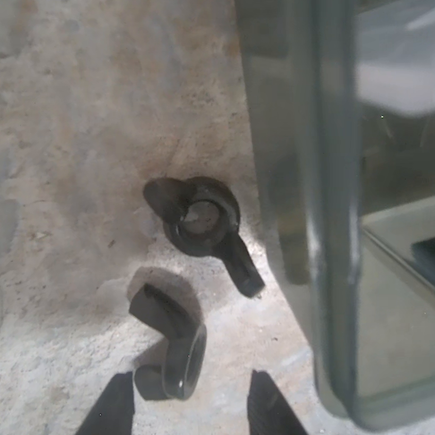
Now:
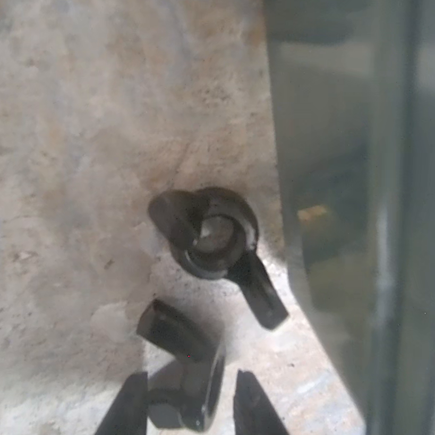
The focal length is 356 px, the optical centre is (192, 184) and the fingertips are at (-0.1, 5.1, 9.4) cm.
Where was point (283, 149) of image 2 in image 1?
[257, 144]
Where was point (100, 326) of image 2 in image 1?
[104, 299]
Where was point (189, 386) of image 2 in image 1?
[173, 359]
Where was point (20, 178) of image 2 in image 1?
[38, 168]
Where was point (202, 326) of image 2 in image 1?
[189, 304]
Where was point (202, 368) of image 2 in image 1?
[184, 344]
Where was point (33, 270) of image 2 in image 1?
[47, 248]
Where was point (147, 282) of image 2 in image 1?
[145, 260]
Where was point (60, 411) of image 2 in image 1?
[69, 376]
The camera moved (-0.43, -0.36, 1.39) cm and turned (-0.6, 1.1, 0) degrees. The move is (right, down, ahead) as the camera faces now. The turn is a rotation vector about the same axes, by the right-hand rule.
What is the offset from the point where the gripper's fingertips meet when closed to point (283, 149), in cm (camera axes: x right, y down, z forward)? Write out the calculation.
In image 1: (257, 144)
Lens distortion: small
With the camera's turn undone = (257, 144) rotated by (0.6, -1.1, 0) degrees = (250, 140)
Shift in x = 250 - 283 = -33 px
Pixels from centre = 250 - 192 = 58 px
Depth = (focal length * move right - pixels from centre * move ahead) / shift = (356 * (-0.43) - 58 * 1.39) / (-33) = (-153.08 - 80.62) / (-33) = -233.7 / (-33) = 7.1 cm
Right of the camera = (x - centre x) * depth / focal length = (283 - 192) * 7.1 / 356 = 1.8 cm
Down from the camera = (y - centre y) * depth / focal length = (149 - 184) * 7.1 / 356 = -0.7 cm
Offset = (right, down, depth) - fingertips = (1.8, -0.7, 7.1) - (-0.1, 5.1, 9.4) = (1.9, -5.8, -2.3) cm
Is that point where the fingertips would close? no
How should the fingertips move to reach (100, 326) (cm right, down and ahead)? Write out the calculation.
In image 1: (104, 299)
Lens distortion: small
With the camera's turn undone = (104, 299) rotated by (0.6, -1.1, 0) degrees = (97, 295)
Shift in y = 295 - 326 = -31 px
Pixels from centre = 295 - 184 = 111 px
Depth = (focal length * move down - pixels from centre * move ahead) / shift = (356 * (-0.36) - 111 * 1.39) / (-31) = (-128.16 - 154.29) / (-31) = -282.45 / (-31) = 9.1 cm
Right of the camera: about -2.3 cm
Down from the camera: about 3.4 cm
Offset = (right, down, depth) - fingertips = (-2.3, 3.4, 9.1) - (-0.1, 5.1, 9.4) = (-2.2, -1.7, -0.3) cm
Is that point where the fingertips would close? maybe
